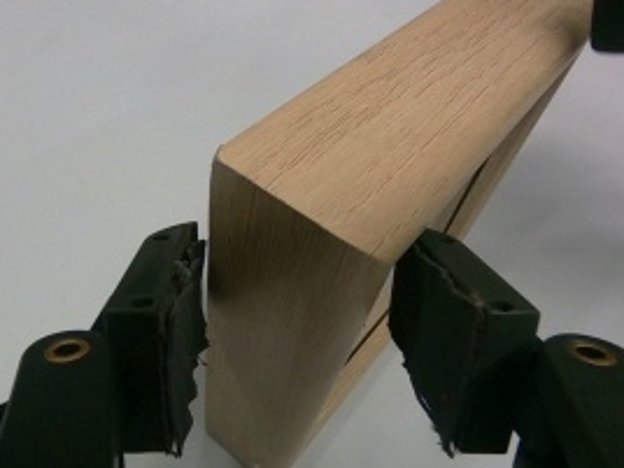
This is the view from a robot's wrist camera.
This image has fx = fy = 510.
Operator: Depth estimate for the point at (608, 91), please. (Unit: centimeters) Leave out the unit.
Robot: 35.3
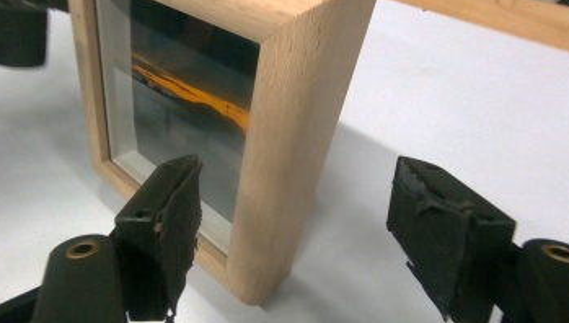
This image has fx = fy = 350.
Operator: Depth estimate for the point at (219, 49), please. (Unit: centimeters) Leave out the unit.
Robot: 11.4
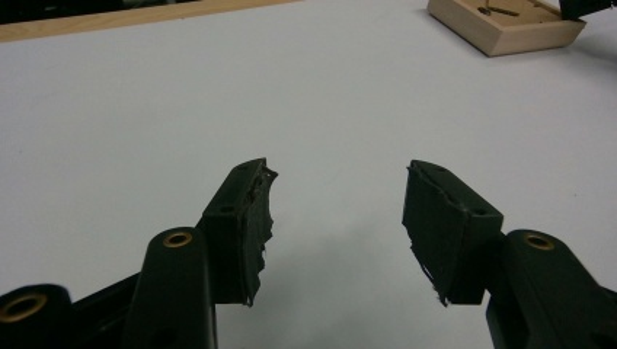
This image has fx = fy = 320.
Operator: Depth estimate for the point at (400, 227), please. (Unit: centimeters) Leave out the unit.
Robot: 18.1
